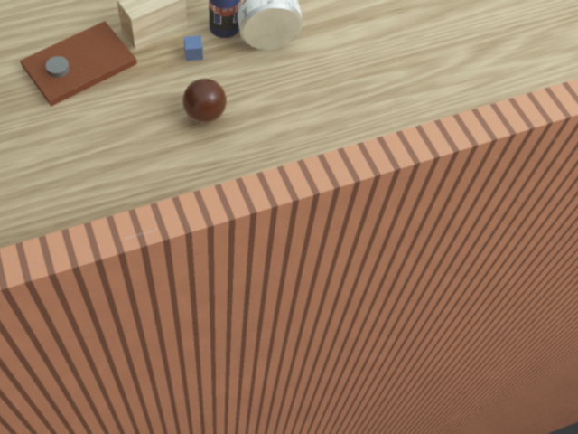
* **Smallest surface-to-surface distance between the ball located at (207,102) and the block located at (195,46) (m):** 0.068 meters
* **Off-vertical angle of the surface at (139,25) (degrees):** 0 degrees
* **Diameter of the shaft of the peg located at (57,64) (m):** 0.030 meters
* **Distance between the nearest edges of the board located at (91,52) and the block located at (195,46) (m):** 0.067 meters
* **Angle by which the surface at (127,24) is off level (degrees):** 90 degrees
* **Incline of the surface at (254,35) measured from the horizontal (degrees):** 90 degrees
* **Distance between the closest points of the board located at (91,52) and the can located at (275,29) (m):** 0.146 meters
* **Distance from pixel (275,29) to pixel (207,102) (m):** 0.160 meters
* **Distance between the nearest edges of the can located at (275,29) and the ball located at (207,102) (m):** 0.091 meters
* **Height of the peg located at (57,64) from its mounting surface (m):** 0.009 meters
